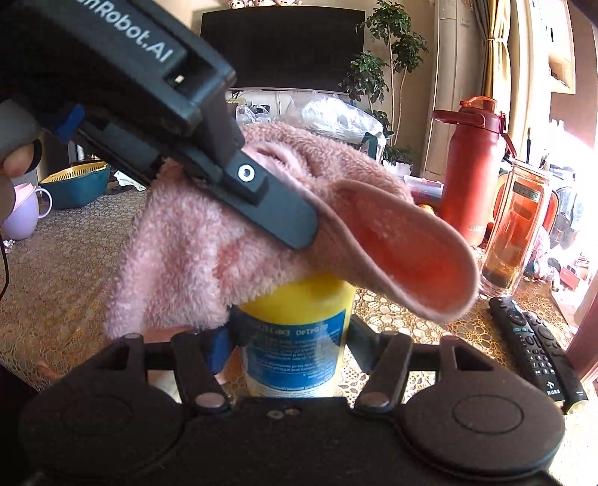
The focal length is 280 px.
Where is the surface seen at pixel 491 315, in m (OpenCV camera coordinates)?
(0.234, 0.071, 0.265)

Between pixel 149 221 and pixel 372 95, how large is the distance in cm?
189.1

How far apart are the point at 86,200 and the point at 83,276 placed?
0.33 meters

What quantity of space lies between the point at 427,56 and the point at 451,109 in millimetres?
423

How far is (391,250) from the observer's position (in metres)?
0.10

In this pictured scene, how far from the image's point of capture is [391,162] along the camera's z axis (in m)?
1.63

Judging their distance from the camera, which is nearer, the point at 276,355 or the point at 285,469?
the point at 285,469

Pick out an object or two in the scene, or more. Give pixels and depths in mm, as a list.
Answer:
- blue label (295,337): 105 mm

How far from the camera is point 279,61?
62.50 inches

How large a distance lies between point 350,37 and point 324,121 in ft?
5.09

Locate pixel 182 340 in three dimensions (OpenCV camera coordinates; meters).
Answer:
(-0.036, 0.028, 0.083)

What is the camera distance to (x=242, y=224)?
99mm

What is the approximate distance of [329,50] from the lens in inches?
58.57

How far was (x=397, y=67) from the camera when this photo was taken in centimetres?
142.5

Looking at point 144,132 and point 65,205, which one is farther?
point 65,205

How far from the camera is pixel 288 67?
1.60m

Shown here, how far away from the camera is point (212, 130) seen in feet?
0.21

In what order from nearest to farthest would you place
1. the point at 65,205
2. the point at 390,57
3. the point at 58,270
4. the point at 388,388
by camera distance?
1. the point at 388,388
2. the point at 58,270
3. the point at 65,205
4. the point at 390,57
